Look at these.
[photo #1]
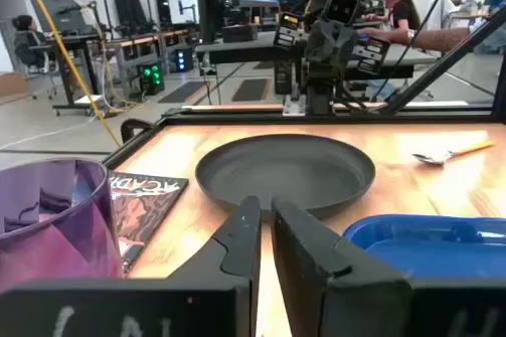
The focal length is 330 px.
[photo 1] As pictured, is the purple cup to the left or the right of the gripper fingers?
left
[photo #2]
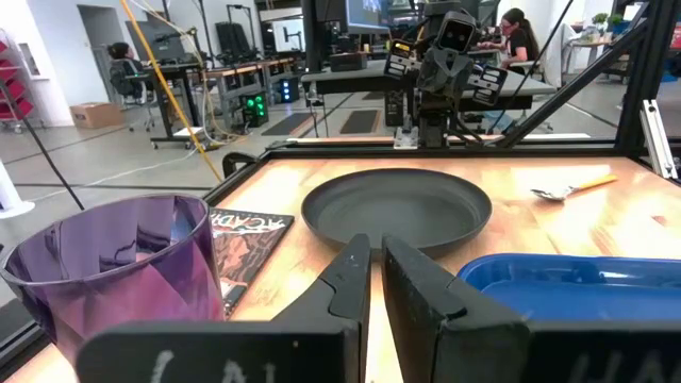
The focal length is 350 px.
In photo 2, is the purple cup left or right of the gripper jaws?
left
